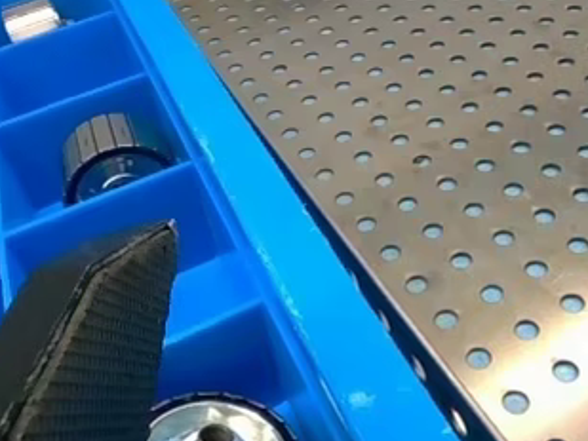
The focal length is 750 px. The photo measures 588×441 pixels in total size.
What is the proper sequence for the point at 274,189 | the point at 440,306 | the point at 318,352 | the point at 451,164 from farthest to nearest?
the point at 451,164
the point at 440,306
the point at 274,189
the point at 318,352

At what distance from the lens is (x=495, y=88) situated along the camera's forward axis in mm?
287

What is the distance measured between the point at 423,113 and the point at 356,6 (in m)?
0.10

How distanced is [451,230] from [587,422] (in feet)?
0.24

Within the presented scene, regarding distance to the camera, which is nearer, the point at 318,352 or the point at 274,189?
the point at 318,352

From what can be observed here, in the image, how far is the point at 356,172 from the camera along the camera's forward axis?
26.6 centimetres

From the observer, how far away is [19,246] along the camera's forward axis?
0.20 m

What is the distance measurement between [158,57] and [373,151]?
8.6 cm

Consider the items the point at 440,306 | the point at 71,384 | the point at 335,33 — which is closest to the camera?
the point at 71,384

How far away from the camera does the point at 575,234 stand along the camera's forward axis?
0.23 meters

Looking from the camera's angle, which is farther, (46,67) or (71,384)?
(46,67)

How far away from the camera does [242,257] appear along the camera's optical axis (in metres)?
0.18

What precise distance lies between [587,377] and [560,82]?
0.13 metres

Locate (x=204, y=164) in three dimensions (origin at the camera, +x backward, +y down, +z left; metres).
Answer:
(-0.194, -0.014, 0.023)

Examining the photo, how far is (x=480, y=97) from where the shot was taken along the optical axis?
28.4cm

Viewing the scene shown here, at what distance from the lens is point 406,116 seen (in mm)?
284

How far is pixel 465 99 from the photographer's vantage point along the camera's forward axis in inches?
11.23

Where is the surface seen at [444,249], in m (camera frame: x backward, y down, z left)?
(-0.231, 0.009, -0.046)

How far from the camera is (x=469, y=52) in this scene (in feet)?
1.02

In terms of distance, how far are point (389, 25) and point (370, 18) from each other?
1.2cm

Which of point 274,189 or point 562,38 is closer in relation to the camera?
point 274,189

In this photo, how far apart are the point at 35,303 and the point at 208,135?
120 mm

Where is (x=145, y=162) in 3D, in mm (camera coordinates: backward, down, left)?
(-228, -17, 44)
